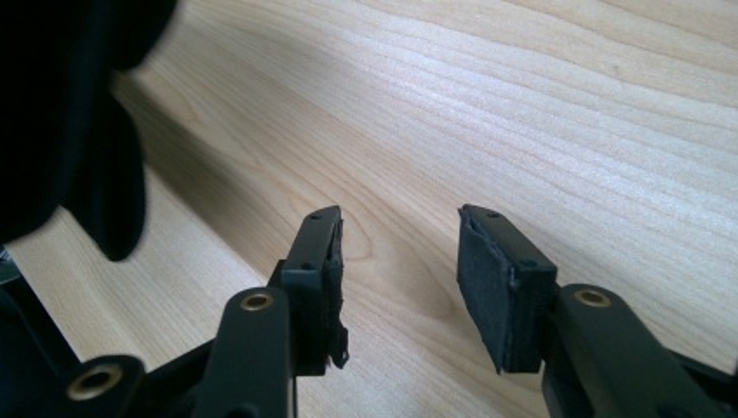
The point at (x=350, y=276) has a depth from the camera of 14.3 centimetres.
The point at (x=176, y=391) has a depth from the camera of 6.1 centimetres.
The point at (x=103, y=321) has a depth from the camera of 17.5 centimetres.
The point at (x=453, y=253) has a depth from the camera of 13.3 centimetres.
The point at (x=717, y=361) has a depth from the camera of 10.4 centimetres.
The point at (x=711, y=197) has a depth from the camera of 11.4 centimetres.
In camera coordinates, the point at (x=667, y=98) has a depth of 12.6 centimetres.
